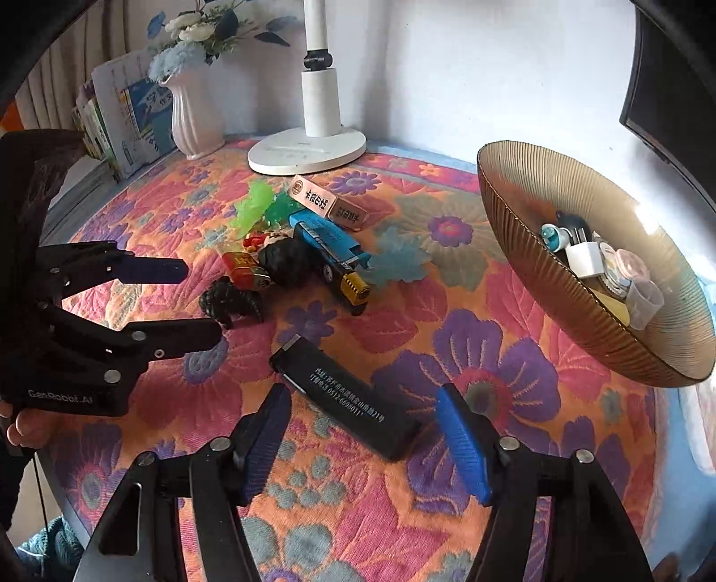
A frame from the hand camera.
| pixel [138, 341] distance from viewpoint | 8.9 centimetres. |
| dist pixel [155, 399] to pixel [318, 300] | 12.5 centimetres. |
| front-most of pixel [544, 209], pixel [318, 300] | Pixel [318, 300]. |
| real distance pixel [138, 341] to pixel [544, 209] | 34.5 centimetres. |
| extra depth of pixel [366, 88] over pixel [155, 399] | 17.4 centimetres. |
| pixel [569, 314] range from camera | 11.0 centimetres. |
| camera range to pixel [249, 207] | 19.9 centimetres. |
